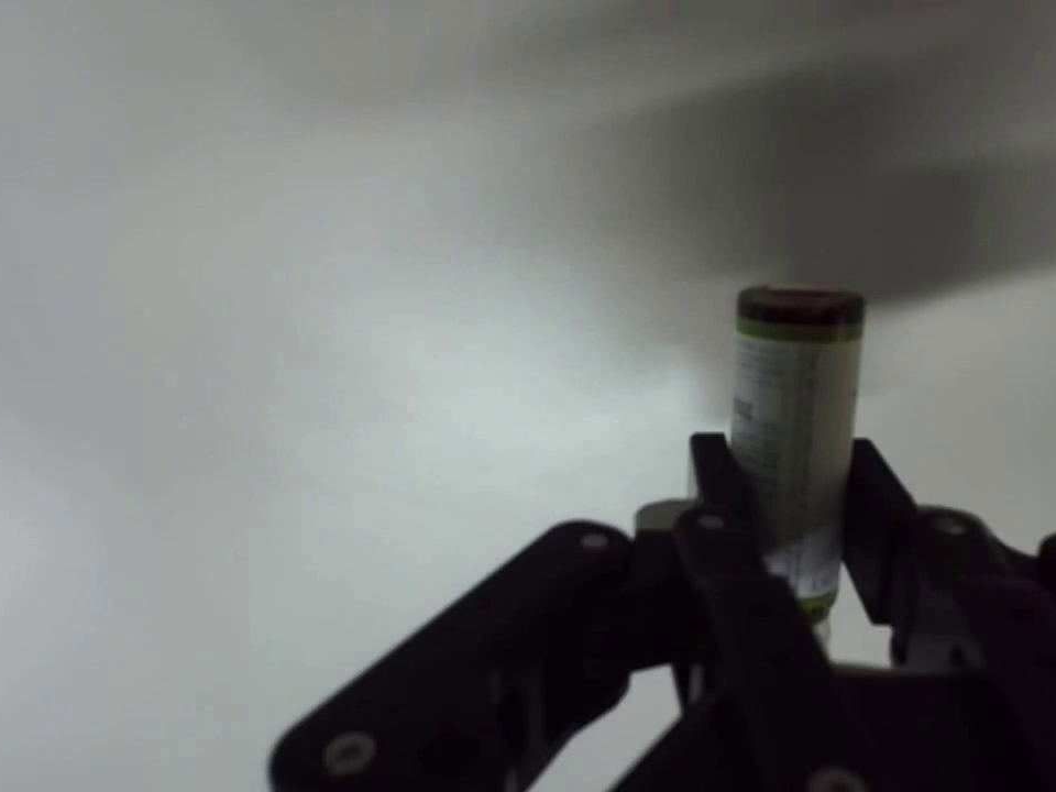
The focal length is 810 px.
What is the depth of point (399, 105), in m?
0.218
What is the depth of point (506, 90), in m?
0.216
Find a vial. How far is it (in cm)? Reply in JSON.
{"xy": [800, 386], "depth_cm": 15.1}
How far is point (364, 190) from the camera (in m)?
0.226
